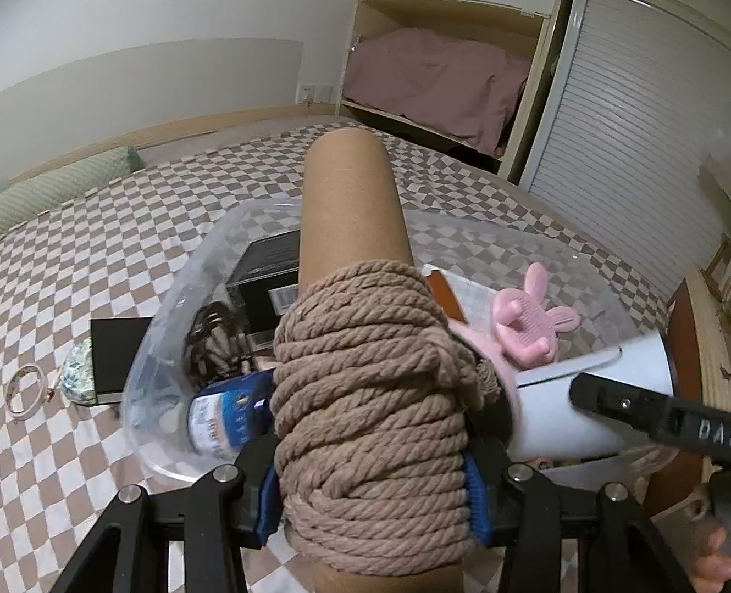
[INFO] the spot at (533, 505) depth value: 2.3 inches
[INFO] the spot at (96, 352) range from camera: 10.9 inches
[INFO] camera-to-spot at (387, 334) distance: 3.4 inches
[INFO] the spot at (653, 376) depth: 4.9 inches
[INFO] deeper object, the spot at (642, 264) vs the spot at (156, 292): the spot at (642, 264)
